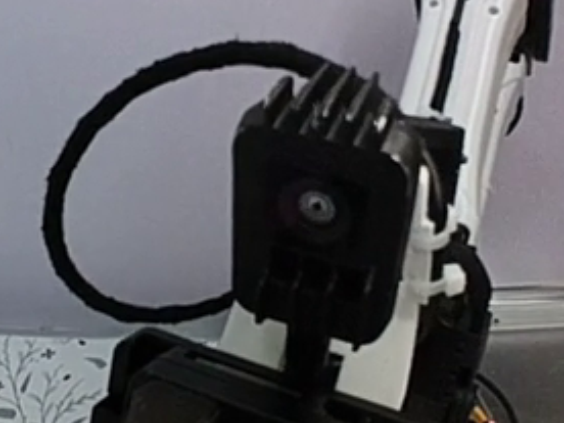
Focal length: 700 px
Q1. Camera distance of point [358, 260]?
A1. 13.7 cm

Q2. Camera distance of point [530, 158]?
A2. 61.8 cm

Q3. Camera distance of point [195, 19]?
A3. 55.8 cm

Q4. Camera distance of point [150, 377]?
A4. 16.4 cm

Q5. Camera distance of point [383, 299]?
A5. 14.0 cm

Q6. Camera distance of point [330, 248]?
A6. 13.8 cm

